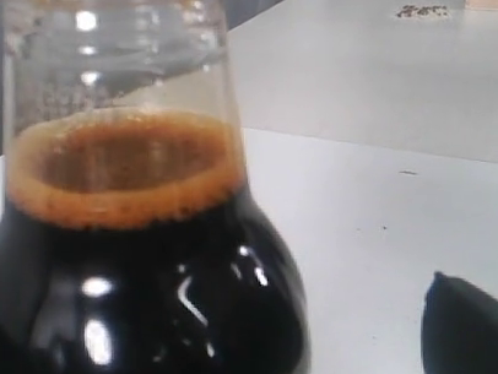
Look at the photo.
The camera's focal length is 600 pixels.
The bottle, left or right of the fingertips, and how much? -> Looks like 1.0 centimeters left.
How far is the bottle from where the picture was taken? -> I'd say 9.1 centimeters.
